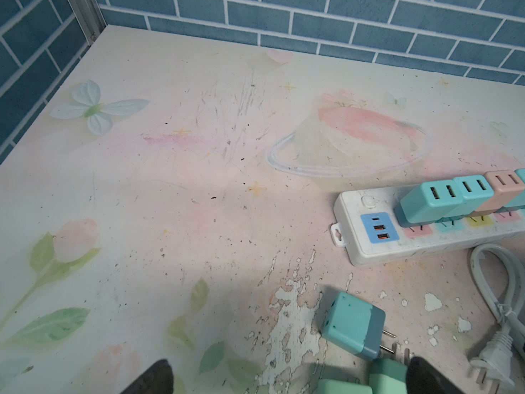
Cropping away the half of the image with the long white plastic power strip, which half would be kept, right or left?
left
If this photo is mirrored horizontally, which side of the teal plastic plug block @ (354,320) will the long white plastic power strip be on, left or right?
left
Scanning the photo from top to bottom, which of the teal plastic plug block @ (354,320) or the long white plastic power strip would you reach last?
the teal plastic plug block
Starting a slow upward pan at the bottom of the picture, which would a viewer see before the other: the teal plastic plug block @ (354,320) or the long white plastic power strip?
the teal plastic plug block
